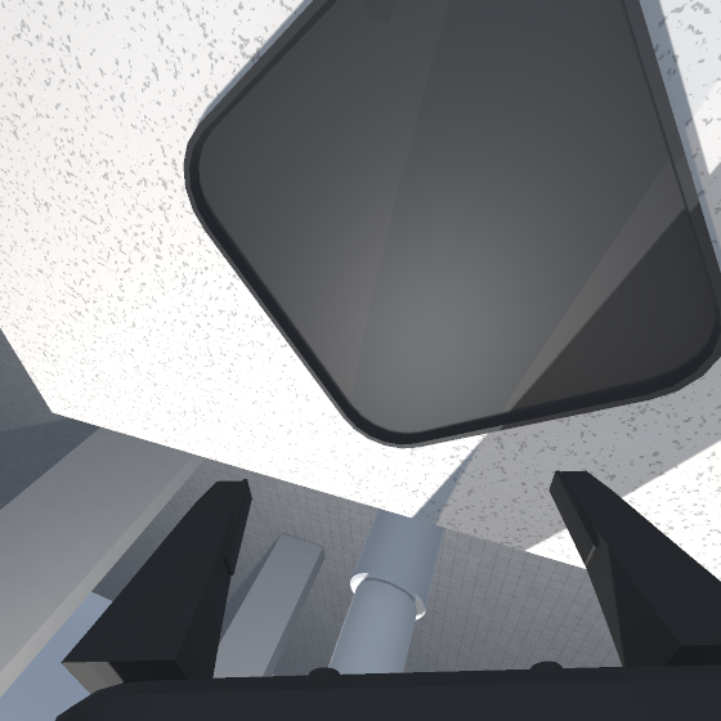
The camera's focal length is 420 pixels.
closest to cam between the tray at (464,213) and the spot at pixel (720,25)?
the spot at pixel (720,25)
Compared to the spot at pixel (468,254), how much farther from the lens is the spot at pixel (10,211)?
12.3 cm
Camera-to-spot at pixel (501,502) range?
35.7 cm
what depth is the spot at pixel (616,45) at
17.6 cm
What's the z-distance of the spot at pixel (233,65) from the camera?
23.6 cm
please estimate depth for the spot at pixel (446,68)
20.1 cm
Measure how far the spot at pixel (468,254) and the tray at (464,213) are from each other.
2.4 cm
